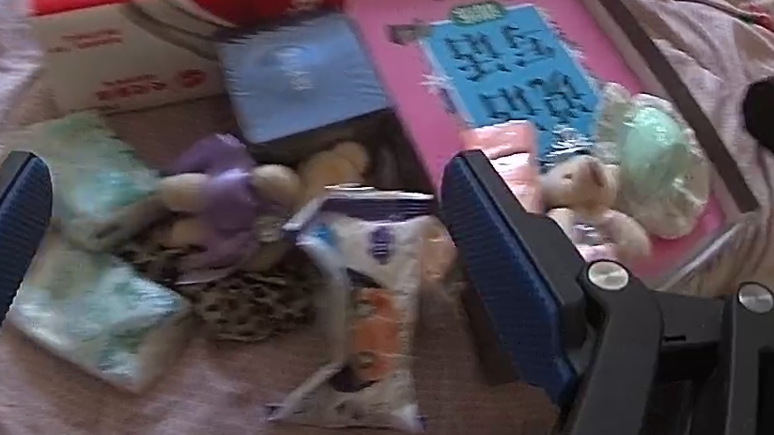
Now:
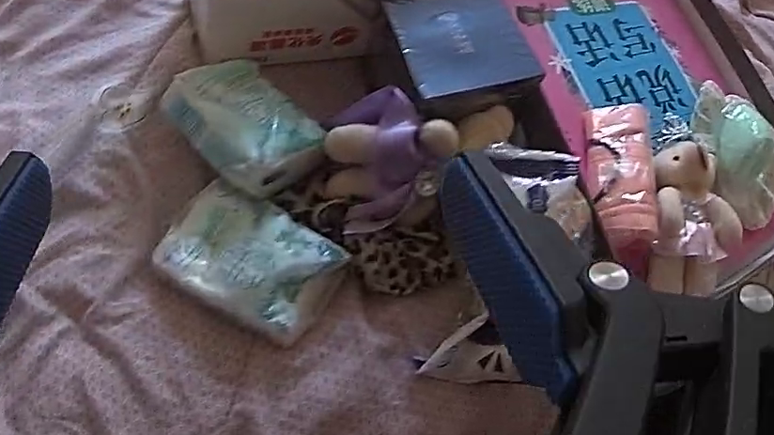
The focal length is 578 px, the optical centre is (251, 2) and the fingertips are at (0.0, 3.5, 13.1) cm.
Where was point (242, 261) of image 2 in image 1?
[81, 314]
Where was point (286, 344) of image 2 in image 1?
[134, 393]
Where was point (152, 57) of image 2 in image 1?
[9, 113]
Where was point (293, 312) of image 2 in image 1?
[135, 363]
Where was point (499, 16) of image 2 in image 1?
[346, 46]
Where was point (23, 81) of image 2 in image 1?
out of view
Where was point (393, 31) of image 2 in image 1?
[227, 74]
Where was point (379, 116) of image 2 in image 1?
[209, 163]
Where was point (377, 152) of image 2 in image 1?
[207, 201]
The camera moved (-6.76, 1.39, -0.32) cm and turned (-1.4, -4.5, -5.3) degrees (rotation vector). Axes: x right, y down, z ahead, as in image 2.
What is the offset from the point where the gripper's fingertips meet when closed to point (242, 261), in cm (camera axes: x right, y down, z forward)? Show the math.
In image 1: (81, 314)
Lens distortion: too large to triangulate
Depth by eye ≈ 24.0 cm
Right of the camera ≈ -0.4 cm
Down from the camera ≈ 11.6 cm
From the fingertips = (right, down, depth) − fingertips = (-0.4, 11.6, 24.0) − (0.0, 3.5, 13.1) = (-0.4, 8.1, 10.9) cm
Between the fingers? no
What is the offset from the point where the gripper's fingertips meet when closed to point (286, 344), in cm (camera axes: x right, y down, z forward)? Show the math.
In image 1: (134, 393)
Lens distortion: too large to triangulate
Depth by eye ≈ 22.6 cm
Right of the camera ≈ 1.6 cm
Down from the camera ≈ 15.3 cm
From the fingertips = (right, down, depth) − fingertips = (1.6, 15.3, 22.6) − (0.0, 3.5, 13.1) = (1.6, 11.8, 9.5) cm
Between the fingers? no
